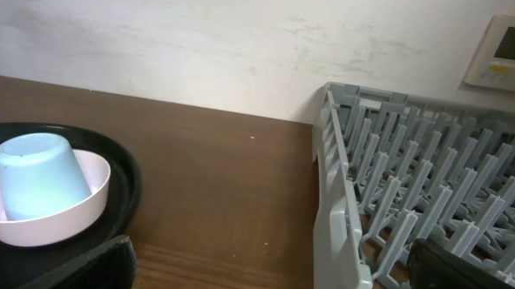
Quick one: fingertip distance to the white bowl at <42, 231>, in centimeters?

27.8 cm.

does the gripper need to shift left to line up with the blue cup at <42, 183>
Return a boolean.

True

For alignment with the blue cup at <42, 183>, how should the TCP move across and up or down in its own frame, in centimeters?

Left 21.0 cm; down 6.6 cm.

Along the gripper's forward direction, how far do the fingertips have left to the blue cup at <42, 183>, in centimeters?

14.9 cm.

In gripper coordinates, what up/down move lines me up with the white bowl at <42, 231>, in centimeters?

Down 11.1 cm.

